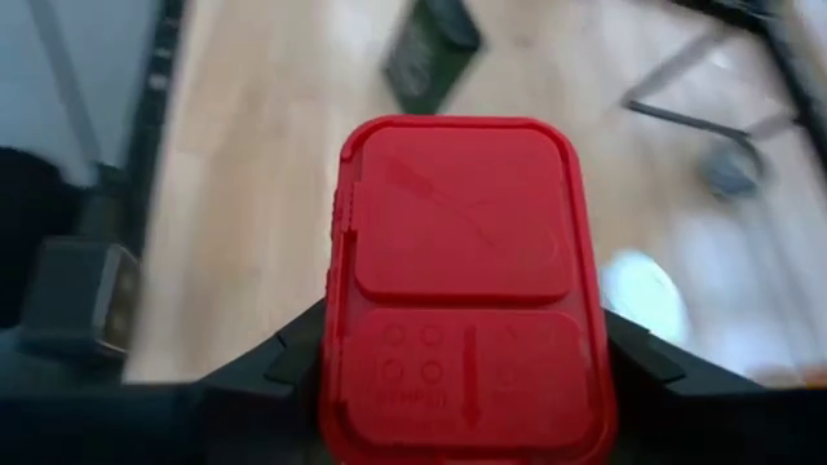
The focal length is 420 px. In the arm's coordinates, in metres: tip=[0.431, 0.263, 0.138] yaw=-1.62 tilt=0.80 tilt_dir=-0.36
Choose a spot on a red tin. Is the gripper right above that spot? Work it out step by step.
Red tin: pixel (463, 284)
Spot straight below the gripper: (451, 299)
Error right in the image ≈ -0.014 m (measured parallel to the ground, though from here the point appears right of the landing spot)
Error up in the image ≈ -0.007 m (measured parallel to the ground, though from here the point appears above the landing spot)
Image right, in the arm's axes = (cos(yaw), sin(yaw)) = (cos(-1.62), sin(-1.62)) = (-0.049, -0.999)
Image up, in the arm's axes = (-sin(yaw), cos(yaw)) = (0.999, -0.049)
Move = error right × image right + error up × image up = -0.014 × (-0.049, -0.999) + (-0.007) × (0.999, -0.049) = (-0.006, 0.014) m
Goal = tip + move = (0.431, 0.263) + (-0.006, 0.014) = (0.425, 0.277) m
Length of the move = √((-0.006)² + 0.014²) = 0.015 m
Lined up (within 0.02 m)? 0.015 < 0.02, so yes
